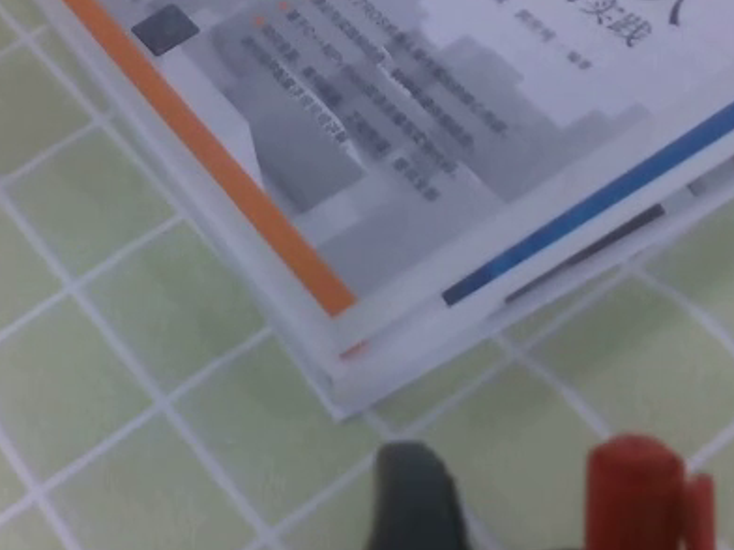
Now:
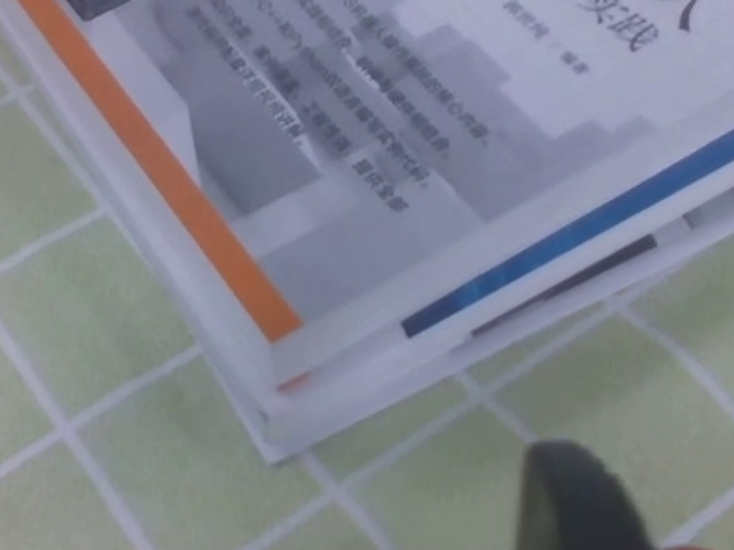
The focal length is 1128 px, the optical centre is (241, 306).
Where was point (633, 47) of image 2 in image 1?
[630, 43]
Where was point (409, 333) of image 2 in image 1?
[449, 303]
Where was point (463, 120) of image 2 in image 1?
[484, 118]
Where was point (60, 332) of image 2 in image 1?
[153, 322]
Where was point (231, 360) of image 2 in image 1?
[298, 334]
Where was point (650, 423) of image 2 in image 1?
[665, 367]
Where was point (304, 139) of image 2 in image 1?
[349, 143]
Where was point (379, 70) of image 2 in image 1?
[410, 79]
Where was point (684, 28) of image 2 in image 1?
[674, 23]
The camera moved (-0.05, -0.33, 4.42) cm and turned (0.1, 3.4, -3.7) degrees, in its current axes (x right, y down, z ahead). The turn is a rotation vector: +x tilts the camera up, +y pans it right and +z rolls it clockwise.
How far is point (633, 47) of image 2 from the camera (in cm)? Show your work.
In image 1: (630, 43)
Lens distortion: small
Without the rotation = (630, 43) rotated by (-0.1, -3.4, 3.7) degrees = (572, 73)
Parallax in x = 572 - 633 = -61 px
Pixels from centre = 572 - 241 = 331 px
Depth = (focal length * move right - pixels from centre * move ahead) / parallax = (1128 * (-0.05) - 331 * 4.42) / (-61) = (-56.4 - 1463.02) / (-61) = -1519.42 / (-61) = 24.9 cm
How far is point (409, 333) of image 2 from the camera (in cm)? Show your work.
In image 1: (449, 303)
Lens distortion: small
Without the rotation = (449, 303) rotated by (-0.1, -3.4, 3.7) degrees = (380, 316)
Parallax in x = 380 - 409 = -29 px
Pixels from centre = 380 - 241 = 139 px
Depth = (focal length * move right - pixels from centre * move ahead) / parallax = (1128 * (-0.05) - 139 * 4.42) / (-29) = (-56.4 - 614.38) / (-29) = -670.78 / (-29) = 23.1 cm
